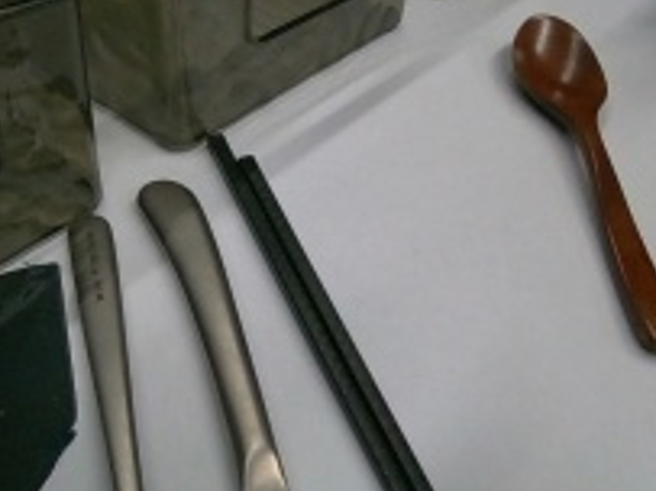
i need the depth for the spot at (395, 353)
Tell me briefly.
About 20.5 cm.

What's the camera depth reading for the spot at (567, 4)? Tell me briefly.
37.7 cm.

What's the spatial distance between the spot at (557, 205) and the spot at (205, 185)? Tell me briefly.
Around 13.0 cm, point to point.

What is the distance between the spot at (505, 62) and the spot at (567, 4), measured point to point? Answer in a sentence.
I'd say 8.1 cm.

If I'm looking through this camera, how far away is the spot at (505, 62)? Answer in a sentence.
It's about 32.9 cm away.

Of the spot at (205, 185) and the spot at (599, 411), which lies nearer to the camera? Answer in a sentence.
The spot at (599, 411) is closest.

depth from camera for the spot at (557, 205)
Answer in a sentence.
It's roughly 26.1 cm from the lens.

How much distance separates the camera from the spot at (315, 279)? Answer in a sentence.
It's 21.9 cm away.

